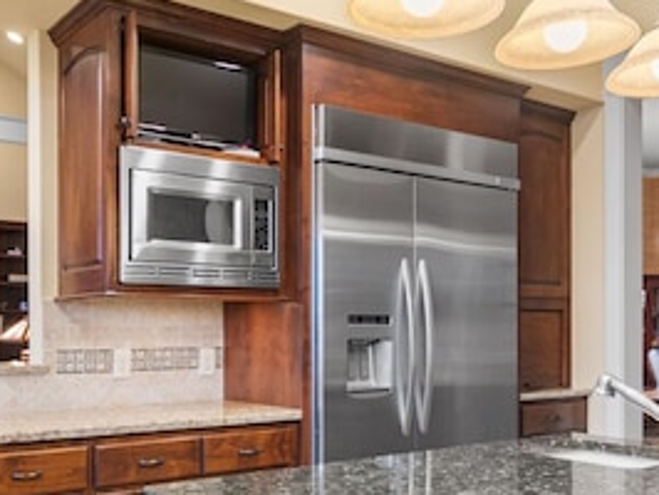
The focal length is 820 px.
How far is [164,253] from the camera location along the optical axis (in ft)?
10.3

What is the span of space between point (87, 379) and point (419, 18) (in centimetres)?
224

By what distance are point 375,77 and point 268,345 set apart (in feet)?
4.08

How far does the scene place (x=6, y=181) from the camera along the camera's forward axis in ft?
28.1

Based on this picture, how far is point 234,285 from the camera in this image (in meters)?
3.28

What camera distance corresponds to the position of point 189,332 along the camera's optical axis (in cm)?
374

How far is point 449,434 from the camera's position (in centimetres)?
366

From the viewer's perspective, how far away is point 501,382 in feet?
12.8

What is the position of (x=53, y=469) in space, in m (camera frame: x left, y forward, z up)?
(0.92, 2.67, -0.74)

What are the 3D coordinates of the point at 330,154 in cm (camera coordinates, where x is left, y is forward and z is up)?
(0, 340, 37)

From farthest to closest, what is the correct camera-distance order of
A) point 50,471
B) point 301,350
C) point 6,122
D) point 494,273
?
point 6,122, point 494,273, point 301,350, point 50,471

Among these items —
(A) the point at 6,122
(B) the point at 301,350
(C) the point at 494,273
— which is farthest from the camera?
(A) the point at 6,122

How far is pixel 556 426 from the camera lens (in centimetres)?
432

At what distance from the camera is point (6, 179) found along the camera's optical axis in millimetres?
8573

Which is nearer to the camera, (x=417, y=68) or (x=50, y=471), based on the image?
(x=50, y=471)

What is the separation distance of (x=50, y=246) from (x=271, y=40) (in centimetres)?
124

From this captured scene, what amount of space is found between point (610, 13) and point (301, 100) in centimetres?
169

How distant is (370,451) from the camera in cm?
340

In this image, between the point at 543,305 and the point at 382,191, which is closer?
the point at 382,191

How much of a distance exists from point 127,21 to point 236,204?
0.78m

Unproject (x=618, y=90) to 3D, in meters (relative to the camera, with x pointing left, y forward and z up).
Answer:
(-0.76, 2.22, 0.40)

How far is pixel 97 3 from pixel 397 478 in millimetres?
2151
